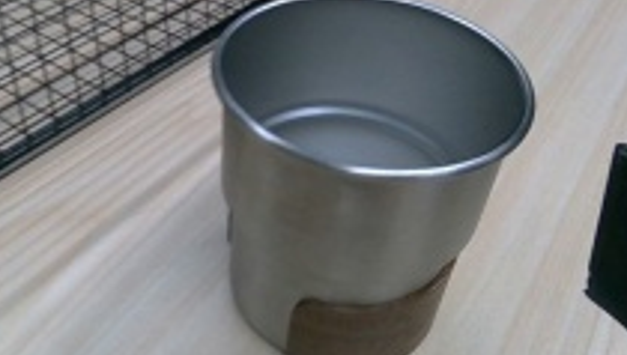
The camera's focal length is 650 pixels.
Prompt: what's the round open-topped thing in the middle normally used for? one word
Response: Drinking

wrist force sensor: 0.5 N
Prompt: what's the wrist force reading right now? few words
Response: 0.5 N

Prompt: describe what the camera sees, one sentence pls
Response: An empty metal cup with a brown band sits on a light wood-grain surface, with a black wire mesh at the upper left and a dark object at the right edge.

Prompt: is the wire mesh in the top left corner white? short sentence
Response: No, the wire mesh is black.

Prompt: The cup at <371, 171> to the spot at <365, 320>, how far in inches? Answer in JSON.
Response: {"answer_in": 2}

